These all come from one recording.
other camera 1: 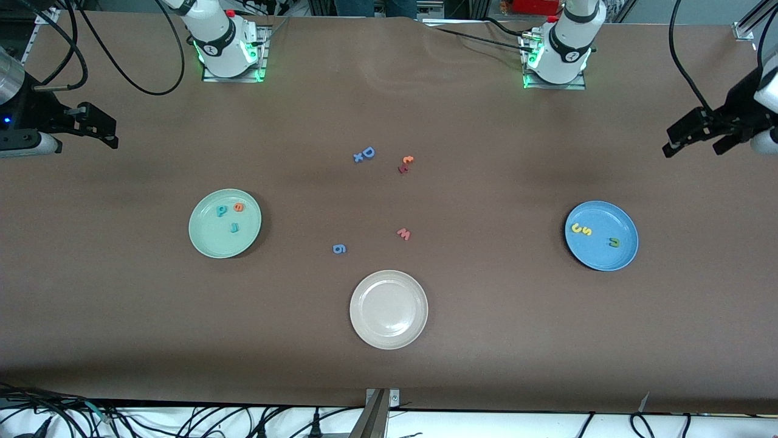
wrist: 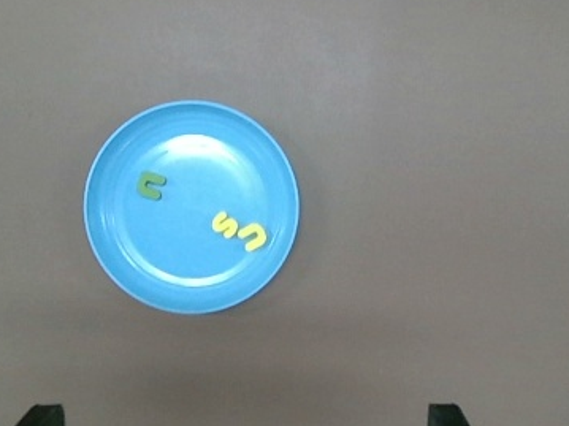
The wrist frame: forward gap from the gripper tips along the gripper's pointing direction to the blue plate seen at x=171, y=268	41.7 cm
